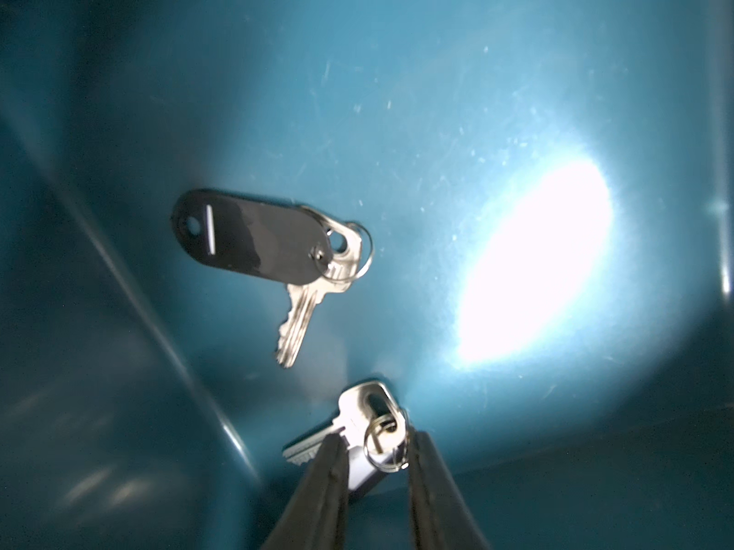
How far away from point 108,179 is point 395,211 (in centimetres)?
8.8

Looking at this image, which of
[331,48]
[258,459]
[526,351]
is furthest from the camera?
[258,459]

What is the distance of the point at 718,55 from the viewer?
0.217ft

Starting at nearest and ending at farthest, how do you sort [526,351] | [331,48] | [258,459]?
[331,48]
[526,351]
[258,459]

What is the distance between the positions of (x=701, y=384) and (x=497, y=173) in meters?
0.093

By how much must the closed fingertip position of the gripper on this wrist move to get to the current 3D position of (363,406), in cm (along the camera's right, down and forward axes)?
(-0.4, -0.7, 1.4)

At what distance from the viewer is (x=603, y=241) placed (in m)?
0.084

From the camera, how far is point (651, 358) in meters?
0.094

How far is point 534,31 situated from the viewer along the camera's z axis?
0.070m

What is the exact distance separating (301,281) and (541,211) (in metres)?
0.072

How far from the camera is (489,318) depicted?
96 mm

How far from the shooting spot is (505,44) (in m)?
0.072

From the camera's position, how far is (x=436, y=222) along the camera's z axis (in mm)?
88

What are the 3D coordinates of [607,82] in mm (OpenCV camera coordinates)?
(57, -43, 72)

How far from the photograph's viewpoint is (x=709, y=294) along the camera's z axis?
84mm

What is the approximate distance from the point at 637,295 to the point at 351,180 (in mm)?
89

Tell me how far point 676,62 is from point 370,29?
71mm

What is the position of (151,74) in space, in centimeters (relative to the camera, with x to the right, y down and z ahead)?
(-5.8, -5.1, 8.4)

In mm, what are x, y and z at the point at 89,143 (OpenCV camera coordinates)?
(-82, -37, 94)

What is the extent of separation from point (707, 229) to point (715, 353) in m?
0.039

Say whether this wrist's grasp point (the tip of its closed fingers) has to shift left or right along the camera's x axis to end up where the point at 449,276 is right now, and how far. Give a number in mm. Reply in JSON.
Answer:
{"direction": "right", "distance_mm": 22}

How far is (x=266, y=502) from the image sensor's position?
0.419ft

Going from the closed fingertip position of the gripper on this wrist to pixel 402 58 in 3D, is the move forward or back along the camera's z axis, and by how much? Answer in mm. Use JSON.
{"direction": "back", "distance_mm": 20}

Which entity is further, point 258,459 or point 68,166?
point 258,459

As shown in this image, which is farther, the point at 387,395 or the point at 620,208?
the point at 387,395

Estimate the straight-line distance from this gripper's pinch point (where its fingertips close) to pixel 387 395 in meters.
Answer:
0.017

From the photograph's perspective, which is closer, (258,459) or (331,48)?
(331,48)
